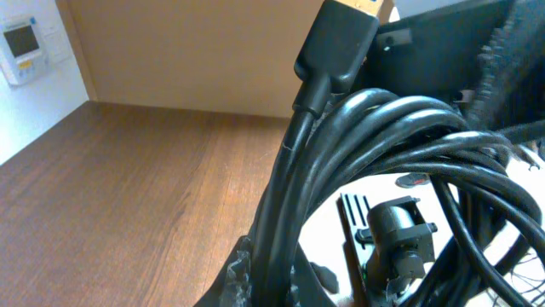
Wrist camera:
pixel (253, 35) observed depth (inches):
30.2
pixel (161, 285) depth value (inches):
16.6
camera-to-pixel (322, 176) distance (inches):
2.9
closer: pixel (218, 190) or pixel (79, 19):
pixel (218, 190)
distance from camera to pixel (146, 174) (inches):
24.5
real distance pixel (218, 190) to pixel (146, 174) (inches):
6.8
